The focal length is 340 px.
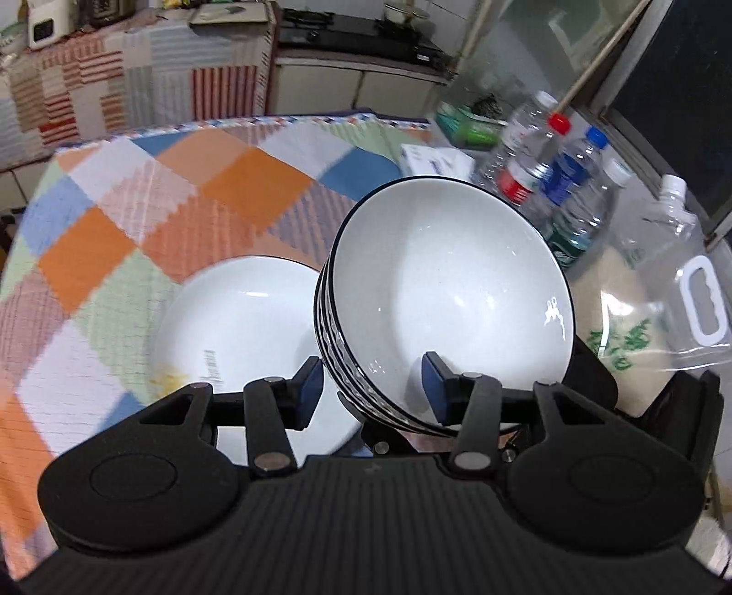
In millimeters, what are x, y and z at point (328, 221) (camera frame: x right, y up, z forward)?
(-54, 79, 437)

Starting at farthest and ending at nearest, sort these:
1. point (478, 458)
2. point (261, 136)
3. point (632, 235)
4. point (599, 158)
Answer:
point (261, 136) → point (599, 158) → point (632, 235) → point (478, 458)

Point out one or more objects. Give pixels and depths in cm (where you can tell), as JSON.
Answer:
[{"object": "clear jug", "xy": [677, 274]}, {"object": "white plate", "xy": [238, 316], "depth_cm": 31.0}]

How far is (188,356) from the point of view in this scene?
269 millimetres

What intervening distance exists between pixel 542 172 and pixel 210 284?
0.431m

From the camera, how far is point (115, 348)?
0.278 metres

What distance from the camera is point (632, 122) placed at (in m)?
0.613

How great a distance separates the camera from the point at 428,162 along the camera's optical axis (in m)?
0.475

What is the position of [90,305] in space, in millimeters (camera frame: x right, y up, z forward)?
(-316, -25, 289)

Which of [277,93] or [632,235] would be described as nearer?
[632,235]

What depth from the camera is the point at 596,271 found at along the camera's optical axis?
32.5cm

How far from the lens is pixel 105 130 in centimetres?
93.4

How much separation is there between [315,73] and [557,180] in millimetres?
1089

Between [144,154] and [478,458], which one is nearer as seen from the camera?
[478,458]

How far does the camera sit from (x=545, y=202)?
1.313ft

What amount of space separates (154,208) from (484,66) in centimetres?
107.4

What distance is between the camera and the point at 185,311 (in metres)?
0.279

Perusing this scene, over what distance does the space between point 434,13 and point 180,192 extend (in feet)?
5.185
